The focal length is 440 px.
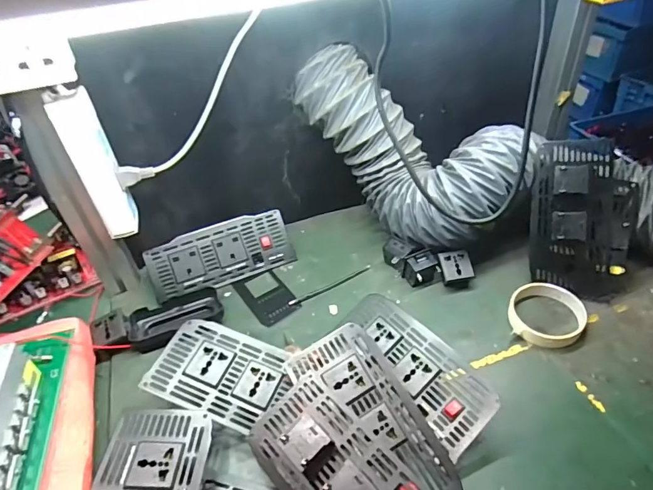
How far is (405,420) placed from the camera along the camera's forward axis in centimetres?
40.9

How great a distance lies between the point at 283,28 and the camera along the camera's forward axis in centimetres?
51.9

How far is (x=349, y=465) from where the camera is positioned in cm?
38.1

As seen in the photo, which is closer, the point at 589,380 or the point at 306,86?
the point at 589,380

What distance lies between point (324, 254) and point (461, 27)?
1.206 feet

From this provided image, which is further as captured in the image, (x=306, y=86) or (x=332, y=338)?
(x=306, y=86)

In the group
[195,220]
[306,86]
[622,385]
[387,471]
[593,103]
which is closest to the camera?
[387,471]

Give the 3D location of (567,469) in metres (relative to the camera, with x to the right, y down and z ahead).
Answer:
(0.222, 0.206, 0.396)

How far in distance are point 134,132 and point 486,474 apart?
548 mm

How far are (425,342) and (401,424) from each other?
0.097 meters

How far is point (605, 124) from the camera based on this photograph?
169.5 centimetres

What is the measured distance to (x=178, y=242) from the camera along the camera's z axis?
0.612 m

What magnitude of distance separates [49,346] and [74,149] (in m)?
0.210

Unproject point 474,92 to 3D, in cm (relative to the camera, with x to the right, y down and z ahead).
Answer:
(22.7, -23.3, 66.7)

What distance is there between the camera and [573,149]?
54.0 cm

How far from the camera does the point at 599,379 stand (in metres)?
0.455

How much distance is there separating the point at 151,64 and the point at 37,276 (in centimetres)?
33.6

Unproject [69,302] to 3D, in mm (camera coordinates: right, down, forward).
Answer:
(-353, 79, 631)

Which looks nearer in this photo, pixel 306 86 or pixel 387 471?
pixel 387 471

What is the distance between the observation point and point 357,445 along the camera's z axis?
15.78 inches

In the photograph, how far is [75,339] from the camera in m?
0.507

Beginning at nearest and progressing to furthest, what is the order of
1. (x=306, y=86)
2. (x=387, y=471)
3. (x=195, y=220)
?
1. (x=387, y=471)
2. (x=306, y=86)
3. (x=195, y=220)

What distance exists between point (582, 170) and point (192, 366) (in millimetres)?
491
